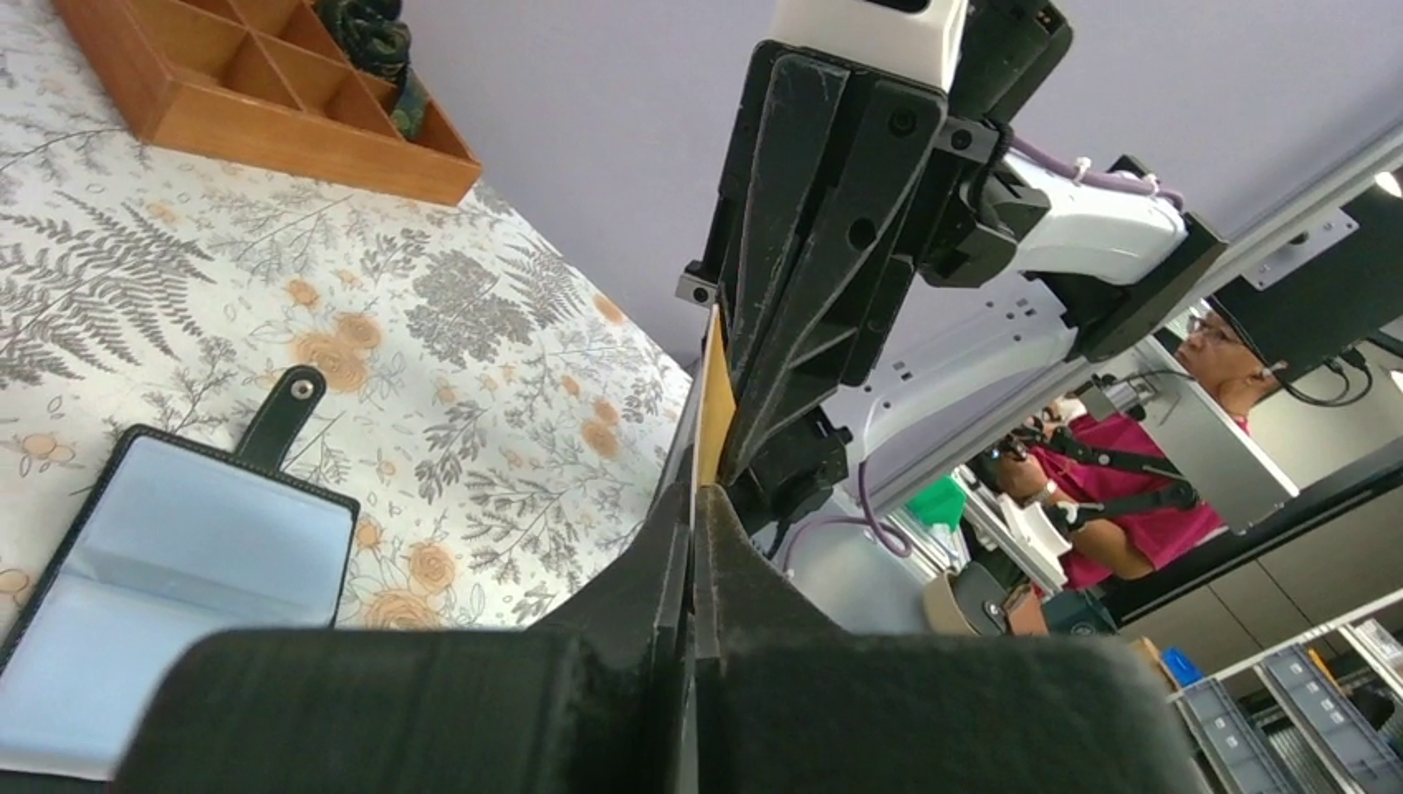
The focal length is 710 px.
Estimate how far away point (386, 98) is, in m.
0.607
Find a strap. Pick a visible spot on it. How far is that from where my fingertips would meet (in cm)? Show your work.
Where the fingertips would meet: at (694, 494), depth ~ 14.9 cm
Strap: at (285, 412), depth ~ 35.2 cm
Ahead = object depth - fingertip depth = 35.2 - 14.9 = 20.3 cm
Right of the fingertips ~ -20.7 cm
Down from the fingertips ~ -1.5 cm
Straight-line distance = sqrt(ahead**2 + right**2 + down**2) = sqrt(20.3**2 + (-20.7)**2 + (-1.5)**2) = 29.0 cm
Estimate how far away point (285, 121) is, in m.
0.470
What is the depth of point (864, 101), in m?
0.209
